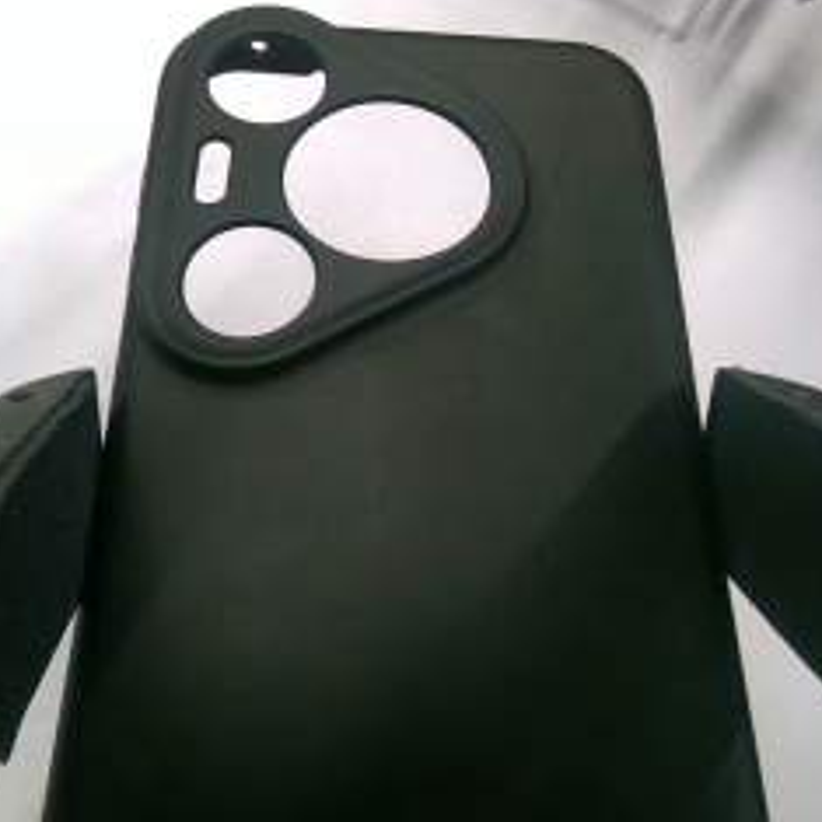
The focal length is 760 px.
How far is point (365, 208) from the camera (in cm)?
22.3
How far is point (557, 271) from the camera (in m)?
0.092
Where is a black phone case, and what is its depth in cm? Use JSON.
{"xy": [407, 634], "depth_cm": 7.5}
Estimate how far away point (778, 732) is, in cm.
16.6
